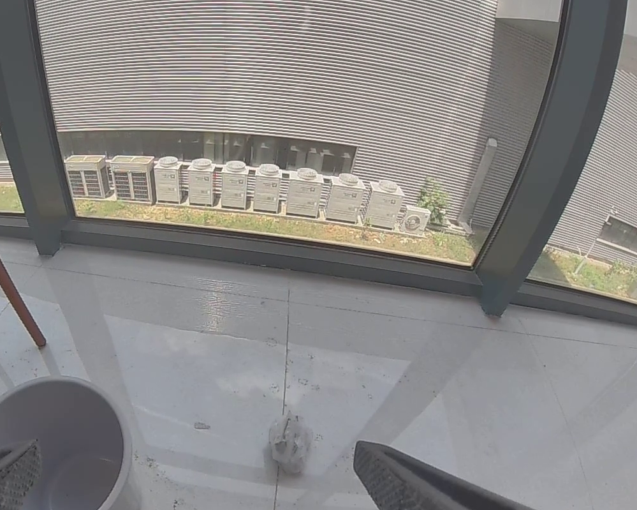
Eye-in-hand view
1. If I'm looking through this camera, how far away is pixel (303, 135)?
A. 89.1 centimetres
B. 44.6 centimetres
A.
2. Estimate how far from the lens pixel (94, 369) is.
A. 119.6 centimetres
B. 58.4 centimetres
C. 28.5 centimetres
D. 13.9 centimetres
B.
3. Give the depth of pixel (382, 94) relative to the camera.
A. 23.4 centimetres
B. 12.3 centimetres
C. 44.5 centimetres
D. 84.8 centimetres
D.
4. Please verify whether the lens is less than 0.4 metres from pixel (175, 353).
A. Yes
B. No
B.
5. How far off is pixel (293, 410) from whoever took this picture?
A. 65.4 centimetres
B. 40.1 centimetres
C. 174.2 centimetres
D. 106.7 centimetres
A.
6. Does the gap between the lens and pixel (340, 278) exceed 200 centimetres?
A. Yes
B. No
B.
